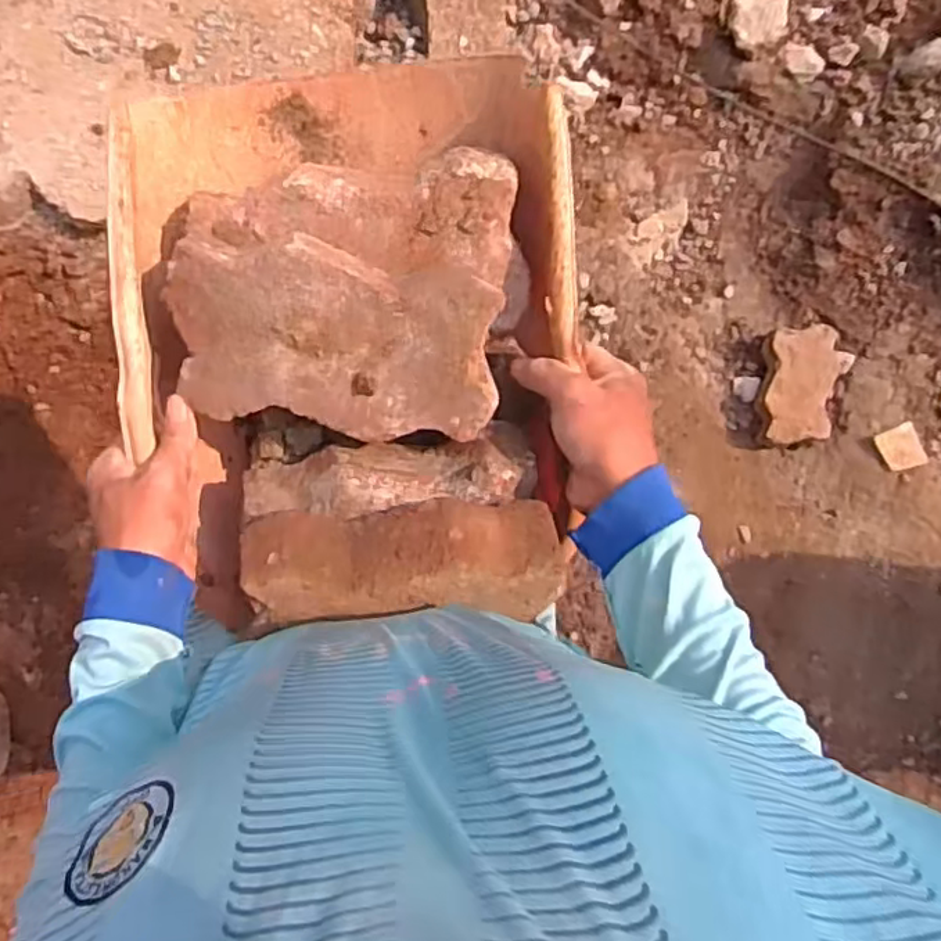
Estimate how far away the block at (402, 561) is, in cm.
50.2
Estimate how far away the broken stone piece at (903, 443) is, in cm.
144.4
